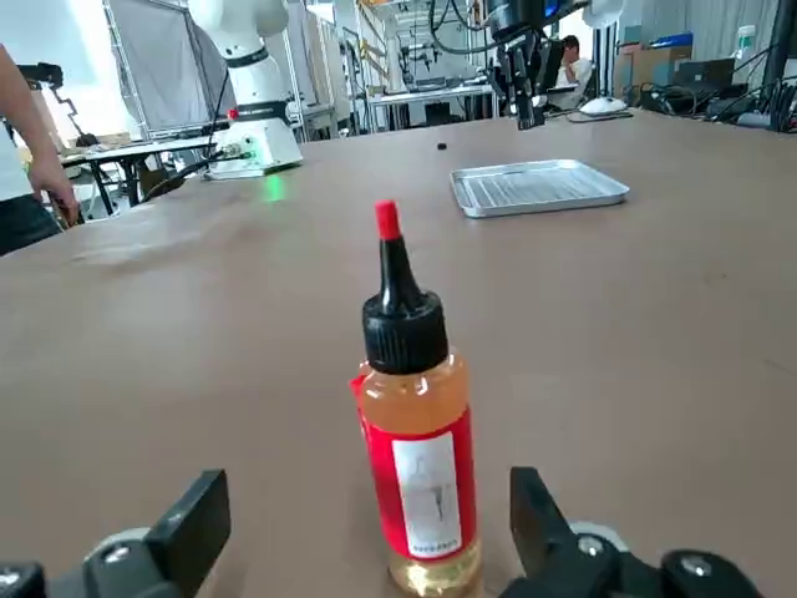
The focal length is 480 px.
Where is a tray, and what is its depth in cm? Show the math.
Pixel: (549, 186)
Edge pixels: (455, 194), (614, 179)
Apparent span = sqrt((614 - 455)^2 + (194 - 179)^2) = 160 px
Real span ≈ 20.1 cm
Depth = focal length * real span / apparent span = 480 * 20.1 / 160 = 60.3 cm
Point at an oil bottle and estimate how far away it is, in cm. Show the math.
Pixel: (411, 386)
Edge pixels: (357, 404), (467, 396)
Apparent span = sqrt((467 - 357)^2 + (404 - 396)^2) = 110 px
Real span ≈ 3.0 cm
Depth = focal length * real span / apparent span = 480 * 3.0 / 110 = 13.1 cm
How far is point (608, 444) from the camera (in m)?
0.215
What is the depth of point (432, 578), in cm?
15.4
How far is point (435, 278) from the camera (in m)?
0.414
